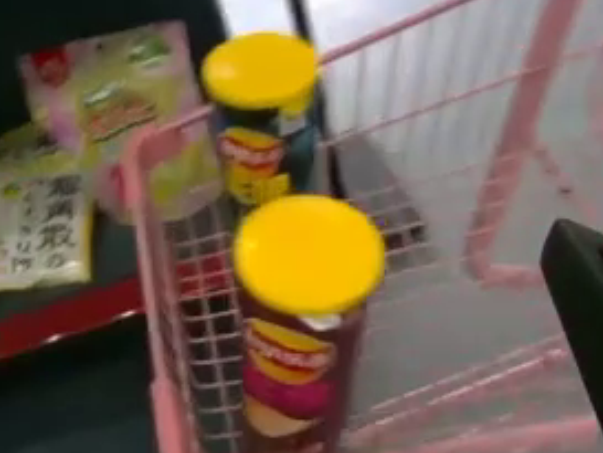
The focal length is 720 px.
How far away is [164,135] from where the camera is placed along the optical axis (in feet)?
1.797

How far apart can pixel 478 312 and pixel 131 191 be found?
29.82 inches

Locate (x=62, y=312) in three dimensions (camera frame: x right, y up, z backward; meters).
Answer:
(-0.252, -0.092, -0.737)

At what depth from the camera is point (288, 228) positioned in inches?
13.30

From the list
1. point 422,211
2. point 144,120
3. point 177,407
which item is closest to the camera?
point 177,407

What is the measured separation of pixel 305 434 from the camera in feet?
1.332

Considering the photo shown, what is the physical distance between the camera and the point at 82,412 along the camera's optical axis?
1.071 meters

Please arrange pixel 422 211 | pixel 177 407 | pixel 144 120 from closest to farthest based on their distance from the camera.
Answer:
pixel 177 407
pixel 144 120
pixel 422 211

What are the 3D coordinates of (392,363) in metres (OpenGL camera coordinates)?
(0.131, -0.207, -1.097)

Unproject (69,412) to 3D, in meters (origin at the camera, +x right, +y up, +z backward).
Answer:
(-0.360, -0.290, -1.074)

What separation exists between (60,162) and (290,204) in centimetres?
55.0

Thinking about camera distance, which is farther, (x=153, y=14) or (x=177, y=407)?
(x=153, y=14)

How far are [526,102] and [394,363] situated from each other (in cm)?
52.0

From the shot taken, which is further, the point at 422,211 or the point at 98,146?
the point at 422,211

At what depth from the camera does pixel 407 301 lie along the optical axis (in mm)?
1152

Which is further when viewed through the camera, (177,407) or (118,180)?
(118,180)

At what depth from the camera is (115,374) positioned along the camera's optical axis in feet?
3.602

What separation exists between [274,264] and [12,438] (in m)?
0.919

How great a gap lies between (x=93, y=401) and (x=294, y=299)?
86.2 centimetres

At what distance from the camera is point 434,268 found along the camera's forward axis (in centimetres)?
120.7

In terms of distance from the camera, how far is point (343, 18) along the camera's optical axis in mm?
1814

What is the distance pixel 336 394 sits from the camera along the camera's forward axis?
0.384 meters

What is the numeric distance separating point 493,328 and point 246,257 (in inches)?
33.61
